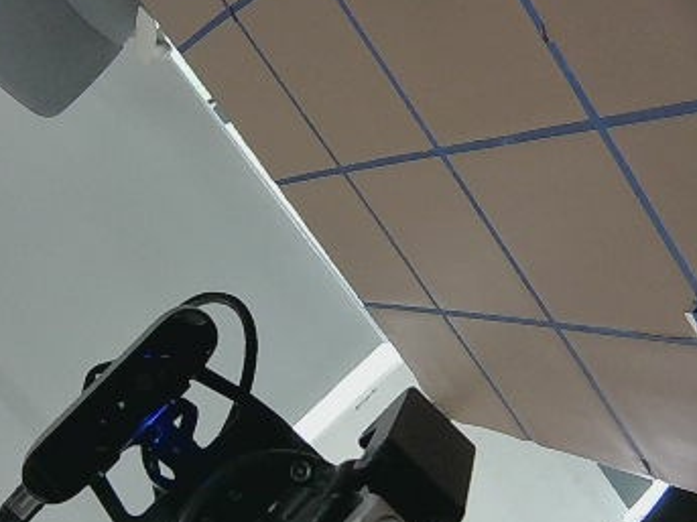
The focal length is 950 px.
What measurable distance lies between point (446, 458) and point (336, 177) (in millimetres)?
996

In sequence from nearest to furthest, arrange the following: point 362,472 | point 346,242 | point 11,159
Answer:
point 362,472 < point 346,242 < point 11,159

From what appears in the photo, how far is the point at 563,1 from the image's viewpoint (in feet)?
2.369

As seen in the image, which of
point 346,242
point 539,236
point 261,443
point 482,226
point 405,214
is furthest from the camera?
point 346,242

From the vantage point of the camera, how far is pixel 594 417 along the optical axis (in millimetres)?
1156

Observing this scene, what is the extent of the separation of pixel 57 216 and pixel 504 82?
5.899 feet

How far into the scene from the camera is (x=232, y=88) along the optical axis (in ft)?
4.257

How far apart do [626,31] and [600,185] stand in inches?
6.91

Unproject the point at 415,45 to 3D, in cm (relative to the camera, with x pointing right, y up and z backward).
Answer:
(6.2, 20.2, -90.4)

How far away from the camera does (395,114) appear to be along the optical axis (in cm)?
102.1

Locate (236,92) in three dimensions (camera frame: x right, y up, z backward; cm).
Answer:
(-15.3, 23.1, -129.6)

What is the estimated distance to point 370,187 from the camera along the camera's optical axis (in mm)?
1184

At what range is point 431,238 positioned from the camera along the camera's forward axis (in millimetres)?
1150

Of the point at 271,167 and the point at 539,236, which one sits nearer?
the point at 539,236

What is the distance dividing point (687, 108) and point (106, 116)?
1.962m

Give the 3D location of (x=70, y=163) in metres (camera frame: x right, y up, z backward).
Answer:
(-0.720, 0.253, -2.410)

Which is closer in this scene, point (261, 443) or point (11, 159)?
point (261, 443)

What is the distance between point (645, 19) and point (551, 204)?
0.870ft

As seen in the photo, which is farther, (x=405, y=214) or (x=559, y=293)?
(x=405, y=214)

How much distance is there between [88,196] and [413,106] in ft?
5.356

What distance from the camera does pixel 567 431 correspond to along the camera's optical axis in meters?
1.239

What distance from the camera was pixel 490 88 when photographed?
86.1 centimetres

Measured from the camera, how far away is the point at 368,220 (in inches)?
49.50
